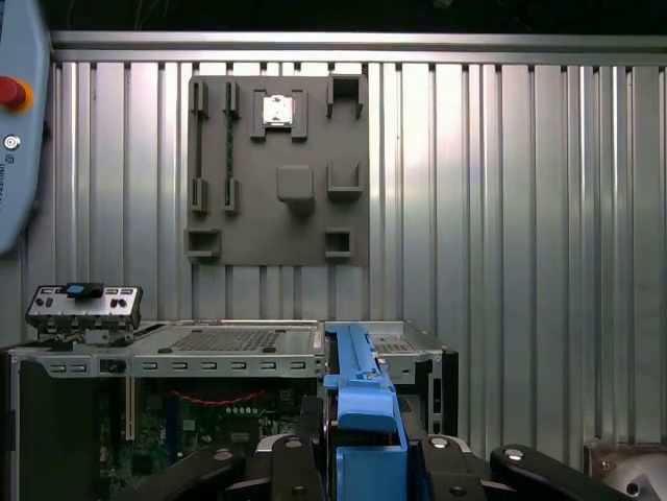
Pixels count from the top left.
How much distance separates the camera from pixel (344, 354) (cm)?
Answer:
That's 18.7cm.
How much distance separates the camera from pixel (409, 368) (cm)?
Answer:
That's 30.8cm.
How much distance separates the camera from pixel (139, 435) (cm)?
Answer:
That's 45.6cm.
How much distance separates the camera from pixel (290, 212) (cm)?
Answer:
That's 47.3cm.
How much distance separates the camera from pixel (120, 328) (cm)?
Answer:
That's 35.1cm.
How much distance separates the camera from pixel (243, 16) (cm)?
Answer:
That's 131.0cm.
